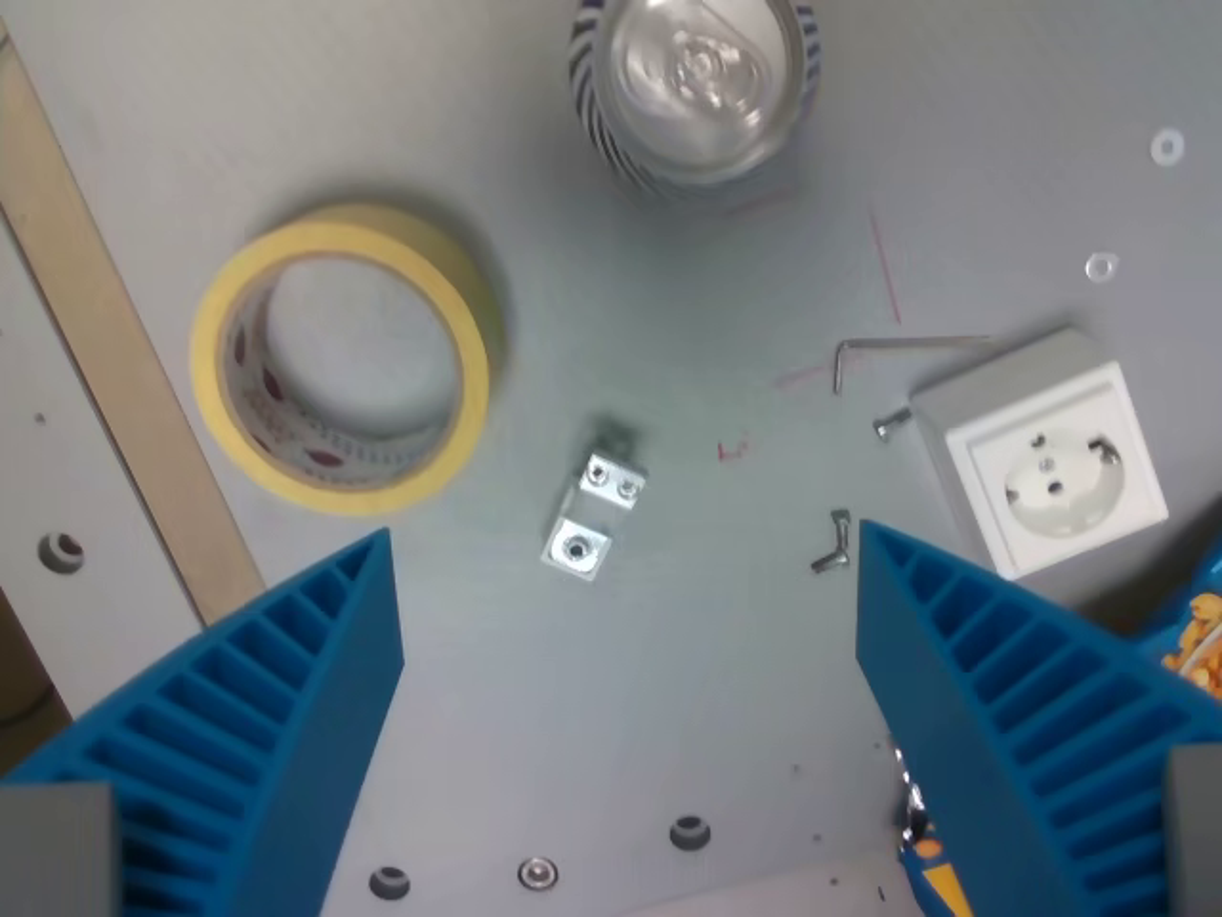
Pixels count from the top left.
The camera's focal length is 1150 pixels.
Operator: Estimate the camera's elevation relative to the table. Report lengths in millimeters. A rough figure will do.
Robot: 420
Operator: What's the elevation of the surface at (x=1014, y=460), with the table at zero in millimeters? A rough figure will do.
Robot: 45
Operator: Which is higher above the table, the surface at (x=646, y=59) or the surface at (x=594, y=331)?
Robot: surface at (x=646, y=59)
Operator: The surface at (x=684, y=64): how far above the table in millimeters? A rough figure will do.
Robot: 113
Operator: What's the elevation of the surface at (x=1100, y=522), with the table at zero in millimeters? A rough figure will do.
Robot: 51
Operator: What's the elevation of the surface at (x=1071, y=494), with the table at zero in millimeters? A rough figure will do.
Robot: 41
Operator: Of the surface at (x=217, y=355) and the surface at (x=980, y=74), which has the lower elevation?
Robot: surface at (x=980, y=74)
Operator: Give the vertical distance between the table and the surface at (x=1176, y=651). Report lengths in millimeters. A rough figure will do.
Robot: 34
